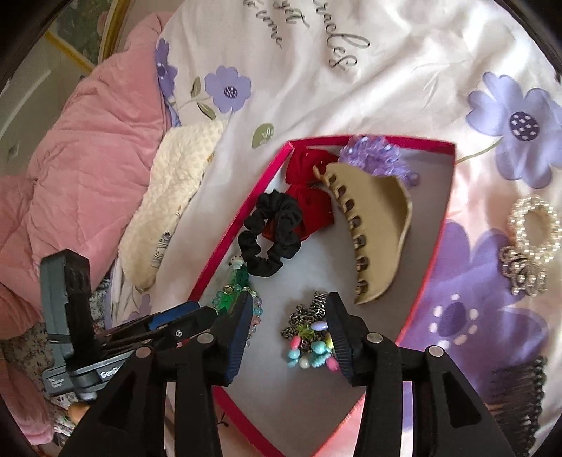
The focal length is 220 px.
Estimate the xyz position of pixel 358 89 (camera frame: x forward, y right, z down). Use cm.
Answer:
(22.7, 9.7, -20.3)

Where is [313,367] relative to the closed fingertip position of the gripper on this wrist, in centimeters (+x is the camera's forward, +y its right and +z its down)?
(1.5, 2.1, 6.0)

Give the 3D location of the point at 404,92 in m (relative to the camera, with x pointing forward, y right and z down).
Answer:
(0.188, 0.145, -0.182)

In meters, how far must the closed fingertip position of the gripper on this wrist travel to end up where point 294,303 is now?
0.059

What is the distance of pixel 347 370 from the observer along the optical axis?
0.231 feet

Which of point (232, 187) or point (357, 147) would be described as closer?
point (357, 147)

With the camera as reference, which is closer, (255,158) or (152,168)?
(255,158)

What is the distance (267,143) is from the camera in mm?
329

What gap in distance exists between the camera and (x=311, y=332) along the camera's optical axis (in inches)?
5.93

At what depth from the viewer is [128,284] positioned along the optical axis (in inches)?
18.19

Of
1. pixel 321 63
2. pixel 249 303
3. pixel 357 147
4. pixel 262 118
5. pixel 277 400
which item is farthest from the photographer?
pixel 262 118

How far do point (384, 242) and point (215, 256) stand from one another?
18.9 centimetres

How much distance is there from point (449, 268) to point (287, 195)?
16.2 cm

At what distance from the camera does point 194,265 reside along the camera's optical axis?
0.314 meters

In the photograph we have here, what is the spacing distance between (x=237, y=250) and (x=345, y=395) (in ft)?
0.635

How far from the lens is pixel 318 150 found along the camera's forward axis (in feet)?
0.805

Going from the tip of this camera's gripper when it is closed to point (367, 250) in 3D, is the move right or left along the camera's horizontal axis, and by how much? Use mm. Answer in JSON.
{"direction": "right", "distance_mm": 54}

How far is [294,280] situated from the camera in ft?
0.646

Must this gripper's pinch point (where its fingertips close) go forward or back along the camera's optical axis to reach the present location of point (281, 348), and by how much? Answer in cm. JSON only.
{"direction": "forward", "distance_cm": 4.0}

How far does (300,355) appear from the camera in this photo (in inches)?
5.86

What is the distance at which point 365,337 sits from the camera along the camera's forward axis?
0.079 m

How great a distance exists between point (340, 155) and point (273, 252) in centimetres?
11.4

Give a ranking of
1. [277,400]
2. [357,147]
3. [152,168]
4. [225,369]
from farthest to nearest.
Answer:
[152,168] > [357,147] > [277,400] > [225,369]

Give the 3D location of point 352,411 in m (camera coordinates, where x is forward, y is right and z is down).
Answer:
(0.092, 0.039, 0.098)

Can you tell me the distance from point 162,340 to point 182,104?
0.631 meters

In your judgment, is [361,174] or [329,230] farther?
[329,230]

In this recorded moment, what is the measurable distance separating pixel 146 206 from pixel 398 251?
22.14 inches
